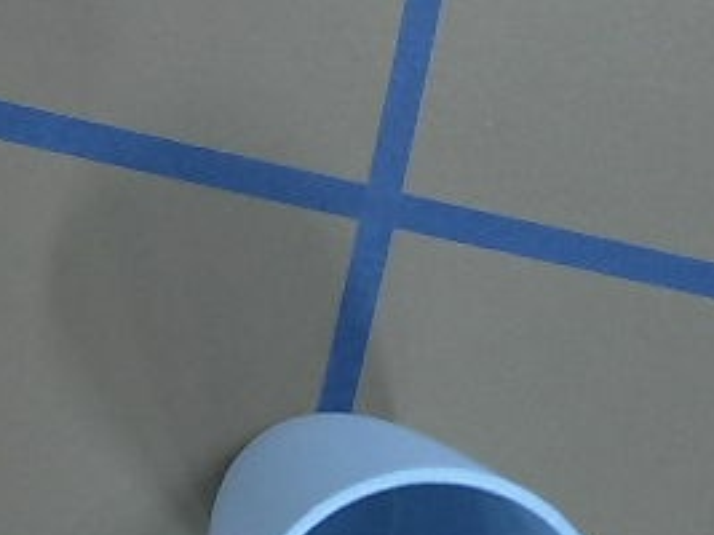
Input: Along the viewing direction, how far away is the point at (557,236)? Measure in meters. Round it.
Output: 0.35
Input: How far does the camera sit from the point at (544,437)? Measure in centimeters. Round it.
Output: 36
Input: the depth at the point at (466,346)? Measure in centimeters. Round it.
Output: 35
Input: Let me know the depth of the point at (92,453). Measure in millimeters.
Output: 329
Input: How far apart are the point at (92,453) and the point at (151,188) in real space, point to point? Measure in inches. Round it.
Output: 3
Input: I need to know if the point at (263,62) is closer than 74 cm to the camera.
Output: yes
